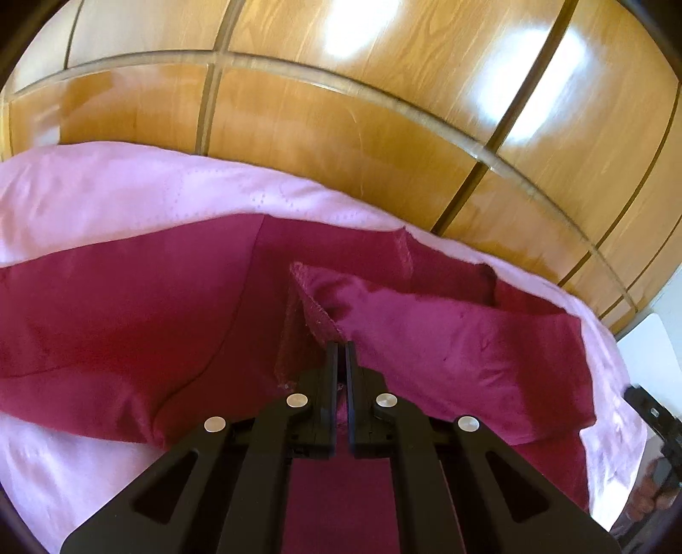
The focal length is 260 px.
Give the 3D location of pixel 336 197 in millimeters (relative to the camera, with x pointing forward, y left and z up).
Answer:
(285, 8, 97)

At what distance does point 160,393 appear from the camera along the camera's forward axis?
0.101m

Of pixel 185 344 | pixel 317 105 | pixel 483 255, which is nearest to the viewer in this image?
pixel 185 344

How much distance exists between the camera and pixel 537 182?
0.307 metres

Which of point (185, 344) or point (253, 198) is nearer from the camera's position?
point (185, 344)

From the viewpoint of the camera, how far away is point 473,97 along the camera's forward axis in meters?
0.234

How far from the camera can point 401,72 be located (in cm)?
22.3

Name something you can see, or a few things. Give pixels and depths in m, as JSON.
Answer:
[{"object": "dark red garment", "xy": [128, 324], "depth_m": 0.114}, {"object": "folded sleeve", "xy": [447, 341], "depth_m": 0.187}, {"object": "pink bedsheet", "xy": [128, 200], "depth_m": 0.168}]

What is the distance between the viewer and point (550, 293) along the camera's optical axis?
401 mm

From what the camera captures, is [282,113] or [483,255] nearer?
[282,113]

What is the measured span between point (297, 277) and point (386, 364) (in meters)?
0.081

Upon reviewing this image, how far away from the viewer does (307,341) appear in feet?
0.495

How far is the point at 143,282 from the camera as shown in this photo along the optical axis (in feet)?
0.443

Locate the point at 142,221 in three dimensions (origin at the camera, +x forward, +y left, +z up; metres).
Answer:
(0.162, 0.163, 0.050)

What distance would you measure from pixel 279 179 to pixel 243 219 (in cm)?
9.4

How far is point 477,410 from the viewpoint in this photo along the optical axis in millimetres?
168

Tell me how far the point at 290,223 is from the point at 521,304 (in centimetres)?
29.3

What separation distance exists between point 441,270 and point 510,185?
0.699 feet
